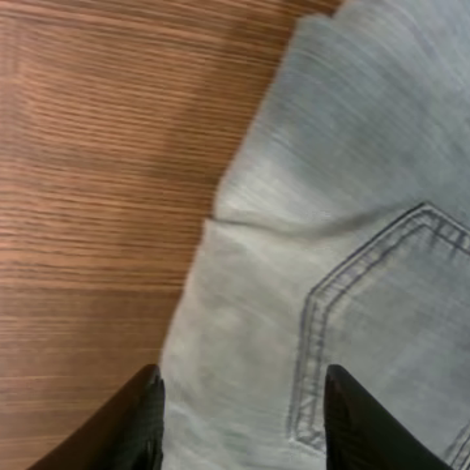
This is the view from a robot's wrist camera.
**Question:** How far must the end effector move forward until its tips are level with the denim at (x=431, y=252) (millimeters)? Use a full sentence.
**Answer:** For the fingertips to be even with the denim at (x=431, y=252), the arm must advance 129 mm.

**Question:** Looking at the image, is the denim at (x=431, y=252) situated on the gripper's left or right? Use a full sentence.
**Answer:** Aligning the TCP with the denim at (x=431, y=252) requires a shift to the right.

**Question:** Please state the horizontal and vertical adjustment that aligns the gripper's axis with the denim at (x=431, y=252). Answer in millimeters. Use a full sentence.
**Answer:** To line the gripper up with the denim at (x=431, y=252) in its own frame, it should move 99 mm right and 35 mm down.

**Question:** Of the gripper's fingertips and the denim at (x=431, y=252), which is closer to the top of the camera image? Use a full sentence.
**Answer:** The denim at (x=431, y=252) is nearer the top of the camera image than the gripper's fingertips.

